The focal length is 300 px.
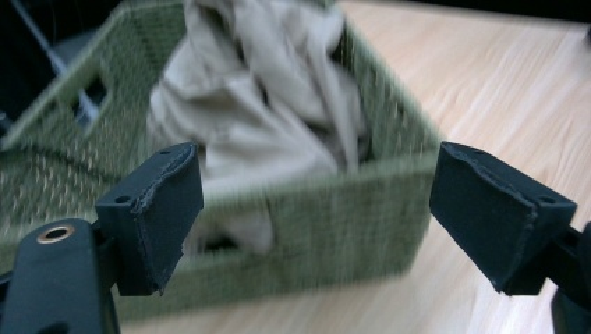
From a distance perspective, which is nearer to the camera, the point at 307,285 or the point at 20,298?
the point at 20,298

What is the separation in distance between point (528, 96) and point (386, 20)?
27.7cm

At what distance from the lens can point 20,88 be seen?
1.631m

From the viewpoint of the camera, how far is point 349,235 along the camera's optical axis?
18.5 centimetres

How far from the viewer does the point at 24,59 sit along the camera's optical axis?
1.575 m

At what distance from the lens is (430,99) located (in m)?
0.357

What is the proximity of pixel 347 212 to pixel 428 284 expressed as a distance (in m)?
0.095

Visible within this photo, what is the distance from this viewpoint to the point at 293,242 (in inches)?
7.23

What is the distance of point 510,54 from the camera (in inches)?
15.98

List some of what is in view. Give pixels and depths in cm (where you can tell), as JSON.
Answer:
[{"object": "basket", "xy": [335, 230], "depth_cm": 18.0}, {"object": "cloth", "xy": [258, 105]}]

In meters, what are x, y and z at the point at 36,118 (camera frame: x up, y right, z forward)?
(0.040, -0.211, 0.245)

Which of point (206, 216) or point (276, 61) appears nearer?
point (206, 216)

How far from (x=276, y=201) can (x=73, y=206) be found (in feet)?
0.709

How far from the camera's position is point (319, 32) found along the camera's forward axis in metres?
0.265

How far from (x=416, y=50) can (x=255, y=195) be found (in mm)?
392

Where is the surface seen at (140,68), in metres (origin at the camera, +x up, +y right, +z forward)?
(0.135, -0.213, 0.411)

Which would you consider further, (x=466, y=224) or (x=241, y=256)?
(x=241, y=256)

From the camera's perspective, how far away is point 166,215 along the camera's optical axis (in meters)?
0.080
